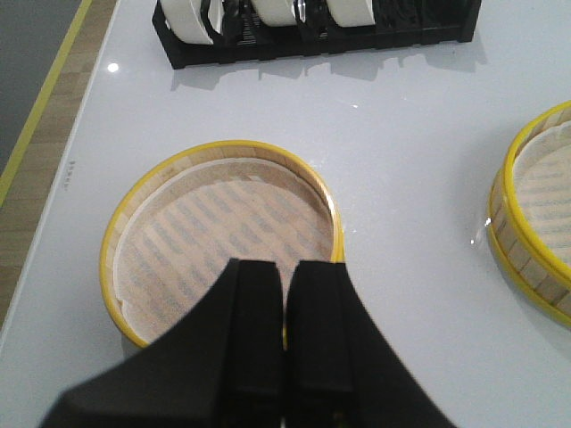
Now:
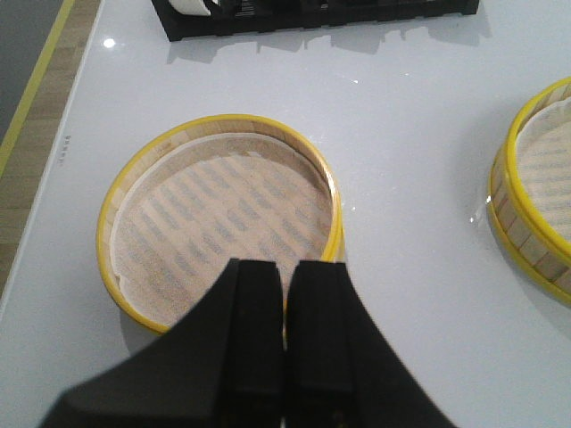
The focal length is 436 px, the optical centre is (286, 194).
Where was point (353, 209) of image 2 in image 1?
[354, 232]
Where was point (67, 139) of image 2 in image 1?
[71, 164]
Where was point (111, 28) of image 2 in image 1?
[117, 56]
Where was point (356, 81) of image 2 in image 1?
[355, 106]
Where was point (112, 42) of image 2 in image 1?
[117, 70]
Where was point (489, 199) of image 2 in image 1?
[489, 221]
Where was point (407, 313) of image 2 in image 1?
[409, 337]
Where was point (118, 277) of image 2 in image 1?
[120, 302]
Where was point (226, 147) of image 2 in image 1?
[228, 172]
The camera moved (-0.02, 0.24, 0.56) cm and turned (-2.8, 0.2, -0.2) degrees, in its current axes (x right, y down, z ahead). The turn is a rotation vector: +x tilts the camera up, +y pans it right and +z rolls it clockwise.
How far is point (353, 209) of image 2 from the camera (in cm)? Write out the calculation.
In image 1: (354, 232)
Lens distortion: small
Corrected for the turn = (354, 232) rotated by (2.8, -0.2, 0.2) degrees = (352, 211)
Disparity in y = 211 − 209 = 2 px, too small to triangulate
Estimated depth ≈ 44.0 cm
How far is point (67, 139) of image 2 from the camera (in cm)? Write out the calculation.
In image 1: (71, 164)
Lens distortion: small
Corrected for the turn = (71, 164) rotated by (2.8, -0.2, 0.2) degrees = (68, 142)
Disparity in y = 142 − 139 = 3 px, too small to triangulate
Estimated depth ≈ 53.7 cm
